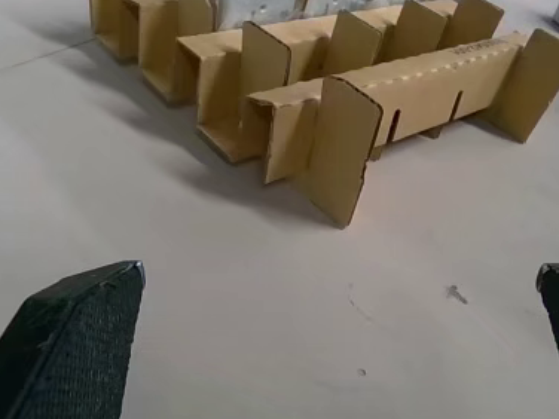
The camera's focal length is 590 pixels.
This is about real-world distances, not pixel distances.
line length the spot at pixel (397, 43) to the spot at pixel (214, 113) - 11 centimetres
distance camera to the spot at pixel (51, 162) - 20 centimetres
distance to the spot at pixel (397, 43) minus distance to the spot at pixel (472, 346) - 12 centimetres
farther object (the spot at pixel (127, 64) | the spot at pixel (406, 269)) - The spot at pixel (127, 64)
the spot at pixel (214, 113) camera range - 24 centimetres
